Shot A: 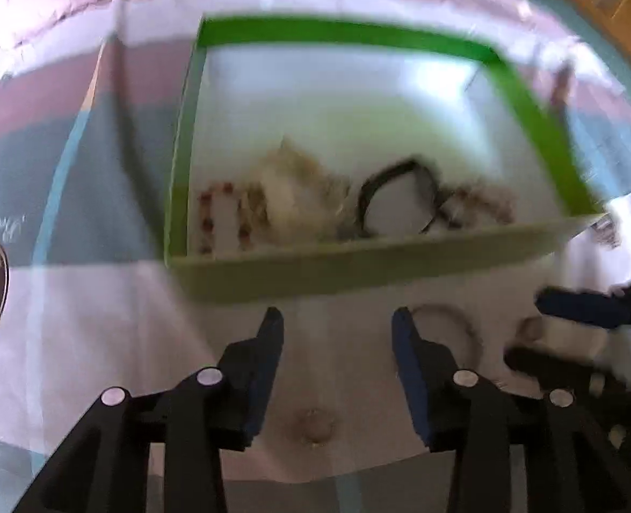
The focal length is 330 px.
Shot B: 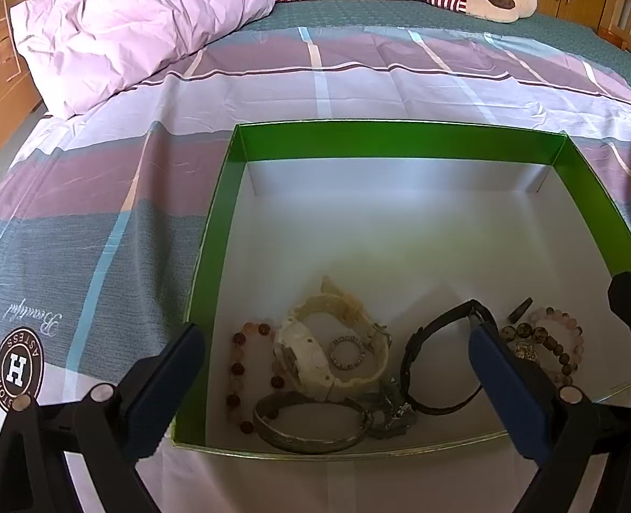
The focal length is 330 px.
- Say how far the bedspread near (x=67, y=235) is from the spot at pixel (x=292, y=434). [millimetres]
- 279 mm
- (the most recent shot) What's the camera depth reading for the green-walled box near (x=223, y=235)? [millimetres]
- 194 mm
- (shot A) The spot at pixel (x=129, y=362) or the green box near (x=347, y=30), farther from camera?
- the green box near (x=347, y=30)
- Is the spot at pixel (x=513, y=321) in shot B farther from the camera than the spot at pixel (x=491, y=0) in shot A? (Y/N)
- N
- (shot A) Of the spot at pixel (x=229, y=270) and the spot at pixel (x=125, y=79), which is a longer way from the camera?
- the spot at pixel (x=125, y=79)
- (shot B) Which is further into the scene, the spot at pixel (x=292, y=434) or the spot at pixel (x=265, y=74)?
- the spot at pixel (x=265, y=74)
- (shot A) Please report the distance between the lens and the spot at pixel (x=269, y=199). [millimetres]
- 178 mm
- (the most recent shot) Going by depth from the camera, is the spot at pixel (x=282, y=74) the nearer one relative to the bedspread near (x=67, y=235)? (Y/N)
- N
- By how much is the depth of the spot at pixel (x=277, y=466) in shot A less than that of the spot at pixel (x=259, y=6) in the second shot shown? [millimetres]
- 383 mm
